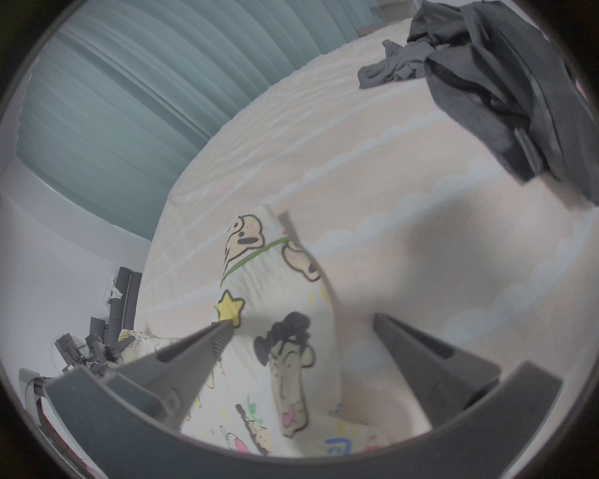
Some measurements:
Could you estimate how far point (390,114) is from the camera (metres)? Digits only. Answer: 0.126
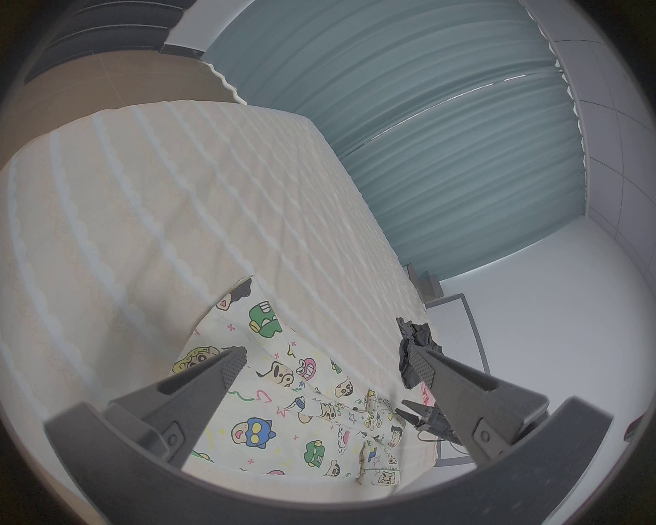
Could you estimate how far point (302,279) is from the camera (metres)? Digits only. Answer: 0.352
